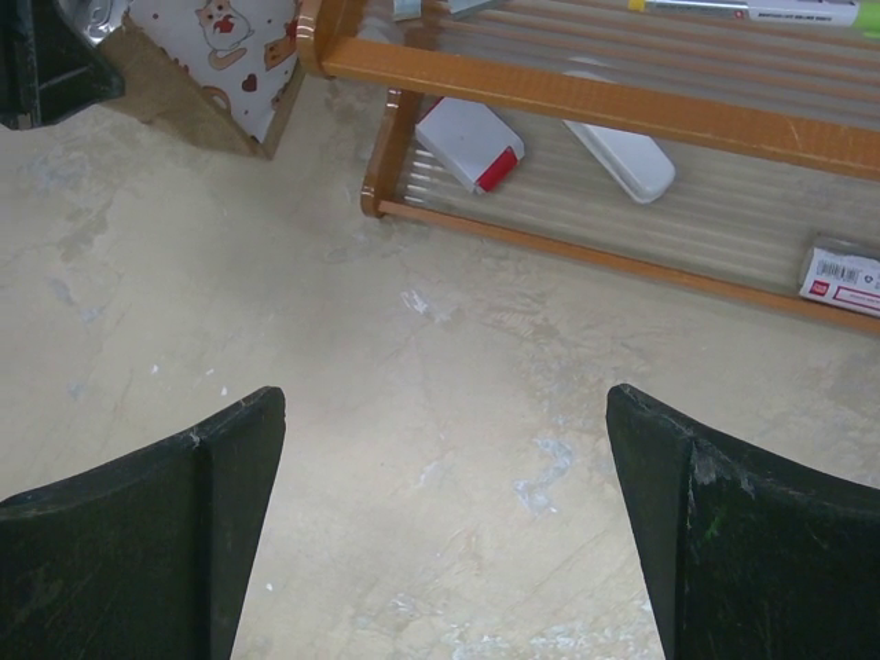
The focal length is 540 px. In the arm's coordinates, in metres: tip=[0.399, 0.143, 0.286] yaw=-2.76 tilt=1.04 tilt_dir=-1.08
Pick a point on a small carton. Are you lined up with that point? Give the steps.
Small carton: at (843, 281)
Going straight down, the gripper lands at: (514, 403)
Gap right in the picture ≈ 0.224 m
Gap up in the picture ≈ 0.079 m
Picture right, in the arm's axes = (cos(yaw), sin(yaw)) = (cos(-2.76), sin(-2.76)) = (-0.928, -0.372)
Picture up, in the arm's axes = (-sin(yaw), cos(yaw)) = (0.372, -0.928)
Move = gap right · picture right + gap up · picture up = 0.224 · (-0.928, -0.372) + 0.079 · (0.372, -0.928) = (-0.178, -0.157) m
Target = tip + move = (0.399, 0.143) + (-0.178, -0.157) = (0.221, -0.014) m
Distance to move = √((-0.178)² + (-0.157)²) = 0.237 m
Lined up (within 0.02 m)? 0.237 ≥ 0.02, so no
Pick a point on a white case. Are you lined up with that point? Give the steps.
White case: at (624, 158)
Going straight down, the gripper lands at: (514, 403)
Gap right in the picture ≈ 0.083 m
Gap up in the picture ≈ 0.166 m
Picture right, in the arm's axes = (cos(yaw), sin(yaw)) = (cos(-2.76), sin(-2.76)) = (-0.928, -0.372)
Picture up, in the arm's axes = (-sin(yaw), cos(yaw)) = (0.372, -0.928)
Move = gap right · picture right + gap up · picture up = 0.083 · (-0.928, -0.372) + 0.166 · (0.372, -0.928) = (-0.015, -0.185) m
Target = tip + move = (0.399, 0.143) + (-0.015, -0.185) = (0.384, -0.042) m
Distance to move = √((-0.015)² + (-0.185)²) = 0.186 m
Lined up (within 0.02 m)? 0.186 ≥ 0.02, so no
